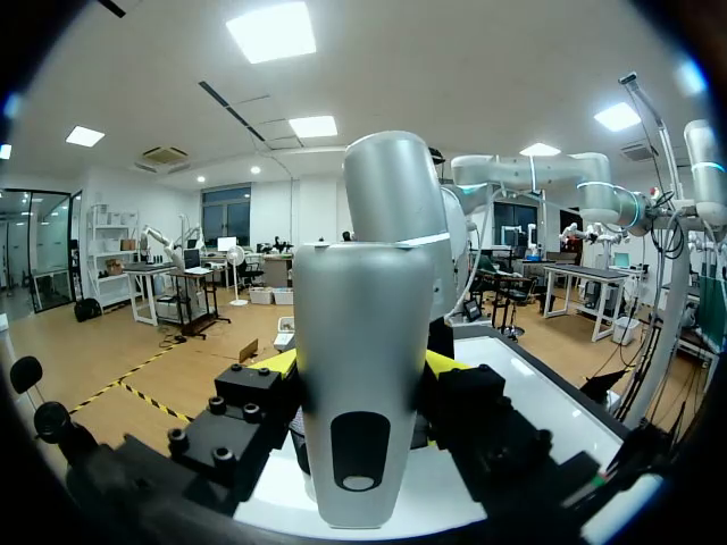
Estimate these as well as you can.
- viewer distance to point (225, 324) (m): 2.668
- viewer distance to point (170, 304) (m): 2.242
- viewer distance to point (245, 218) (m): 5.200
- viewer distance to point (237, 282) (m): 4.737
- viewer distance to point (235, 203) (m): 5.165
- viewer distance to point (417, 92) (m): 2.017
